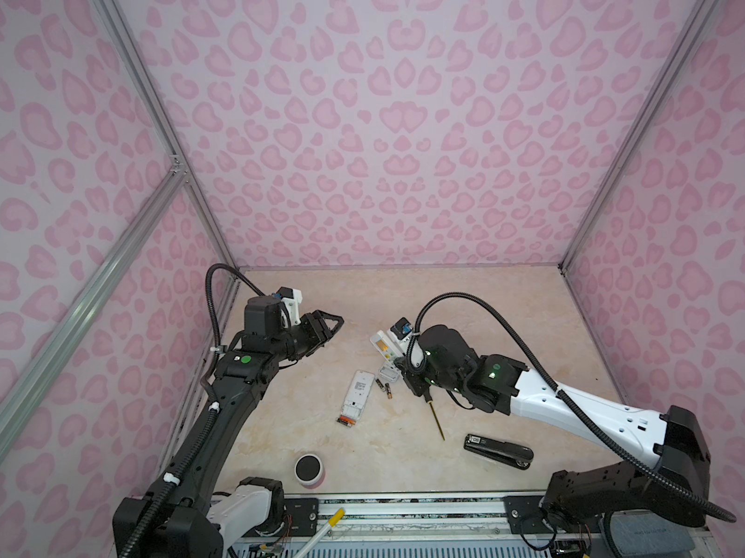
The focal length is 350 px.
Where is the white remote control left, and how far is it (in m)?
(360, 387), 0.927 m
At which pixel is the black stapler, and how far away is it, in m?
(519, 456), 0.794 m
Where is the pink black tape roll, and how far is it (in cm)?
(309, 470), 76.6 cm
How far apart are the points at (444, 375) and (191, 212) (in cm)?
87.3
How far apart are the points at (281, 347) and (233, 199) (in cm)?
62.0
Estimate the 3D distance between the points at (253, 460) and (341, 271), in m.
0.64
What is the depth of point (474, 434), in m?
0.86
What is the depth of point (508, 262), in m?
1.27
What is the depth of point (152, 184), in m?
0.85
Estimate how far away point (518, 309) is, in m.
1.12
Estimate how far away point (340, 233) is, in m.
1.15
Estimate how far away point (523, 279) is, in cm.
120.7
